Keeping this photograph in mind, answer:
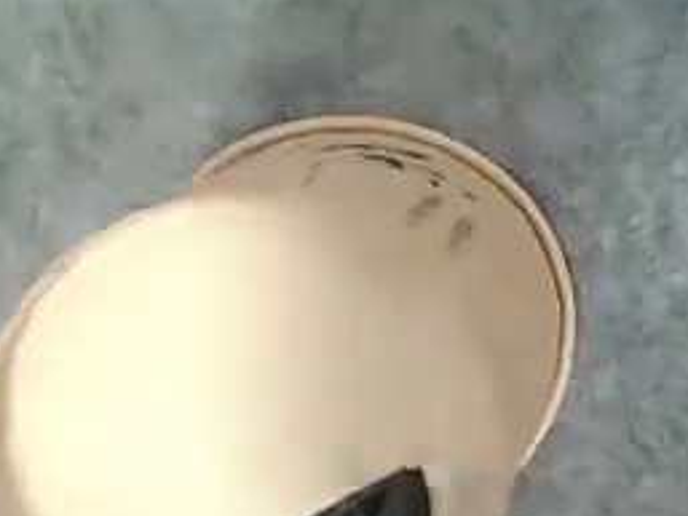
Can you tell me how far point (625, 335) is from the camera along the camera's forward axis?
0.200 metres

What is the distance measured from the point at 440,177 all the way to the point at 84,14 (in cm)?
6.4

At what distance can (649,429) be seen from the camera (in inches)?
7.95

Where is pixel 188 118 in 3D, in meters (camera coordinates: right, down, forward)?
(-0.025, -0.023, 0.204)

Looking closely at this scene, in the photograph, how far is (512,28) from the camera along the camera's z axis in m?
0.194

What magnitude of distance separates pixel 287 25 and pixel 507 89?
37 millimetres

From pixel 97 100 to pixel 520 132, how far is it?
0.227 feet

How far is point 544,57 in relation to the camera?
0.194 metres

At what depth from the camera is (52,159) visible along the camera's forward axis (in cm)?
20.8

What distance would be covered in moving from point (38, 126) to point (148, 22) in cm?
2.5

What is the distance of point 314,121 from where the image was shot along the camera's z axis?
0.648 feet

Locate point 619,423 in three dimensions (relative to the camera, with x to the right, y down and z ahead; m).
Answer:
(0.047, 0.028, 0.202)

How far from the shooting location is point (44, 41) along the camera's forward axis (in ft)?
0.674

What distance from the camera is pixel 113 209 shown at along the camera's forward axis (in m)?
0.209

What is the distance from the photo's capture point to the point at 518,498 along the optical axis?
0.676 ft

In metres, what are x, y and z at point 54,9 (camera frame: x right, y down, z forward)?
(-0.046, -0.040, 0.204)
